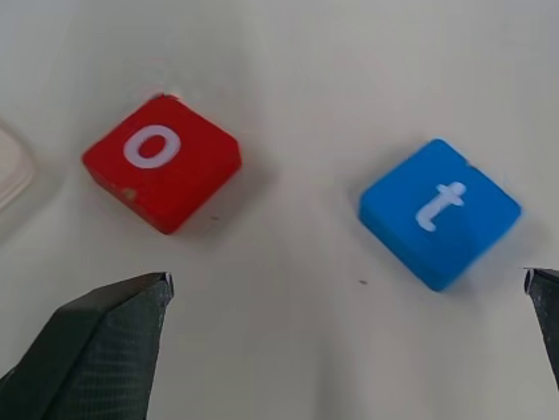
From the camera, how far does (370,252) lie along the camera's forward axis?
14.9 centimetres

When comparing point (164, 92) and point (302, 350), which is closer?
point (302, 350)

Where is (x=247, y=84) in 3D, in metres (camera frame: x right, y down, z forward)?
(-0.011, -0.043, 0.185)

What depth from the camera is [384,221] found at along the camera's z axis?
0.453 ft

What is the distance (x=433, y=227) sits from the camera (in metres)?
0.136

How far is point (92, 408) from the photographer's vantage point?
6.8cm

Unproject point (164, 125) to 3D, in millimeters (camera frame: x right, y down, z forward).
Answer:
(-33, -24, 155)

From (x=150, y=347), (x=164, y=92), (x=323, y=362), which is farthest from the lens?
(x=164, y=92)

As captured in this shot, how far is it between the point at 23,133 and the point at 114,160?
0.154ft

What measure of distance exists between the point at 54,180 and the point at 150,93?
1.69 inches

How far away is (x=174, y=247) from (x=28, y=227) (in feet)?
0.146

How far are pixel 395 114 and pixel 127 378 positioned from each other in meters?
0.125

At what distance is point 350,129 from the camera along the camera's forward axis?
17.1cm

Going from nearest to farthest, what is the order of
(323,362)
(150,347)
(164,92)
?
(150,347) → (323,362) → (164,92)

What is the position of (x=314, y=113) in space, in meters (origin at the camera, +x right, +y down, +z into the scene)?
(0.012, -0.032, 0.176)

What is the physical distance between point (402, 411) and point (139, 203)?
8.7 centimetres

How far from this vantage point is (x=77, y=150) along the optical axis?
17.3cm

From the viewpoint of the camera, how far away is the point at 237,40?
0.196 meters

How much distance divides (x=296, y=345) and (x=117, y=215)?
67 mm

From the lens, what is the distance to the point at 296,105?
0.584 feet

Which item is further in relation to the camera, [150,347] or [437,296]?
[437,296]

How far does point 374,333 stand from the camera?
13.5 centimetres
